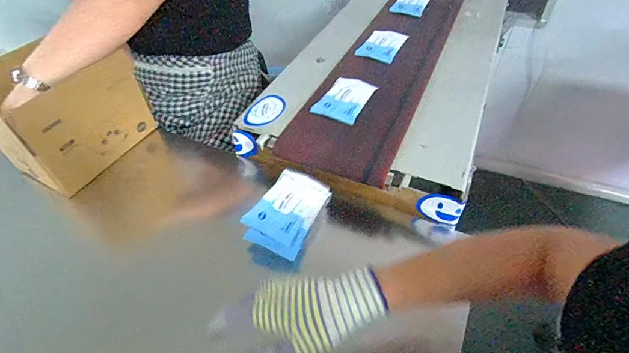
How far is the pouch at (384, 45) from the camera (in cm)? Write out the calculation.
Opposite edges: (354, 54), (408, 36)
Actual span ≈ 14.2 cm
Span in the image = √((408 - 354)² + (54 - 36)²) = 57 px
Focal length ≈ 370 px
Depth = focal length · actual span / span in the image = 370 · 14.2 / 57 = 92.2 cm
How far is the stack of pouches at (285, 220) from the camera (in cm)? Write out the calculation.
Opposite edges: (304, 173), (263, 247)
Actual span ≈ 13.6 cm
Span in the image = √((304 - 263)² + (247 - 173)²) = 85 px
Depth = focal length · actual span / span in the image = 370 · 13.6 / 85 = 59.2 cm
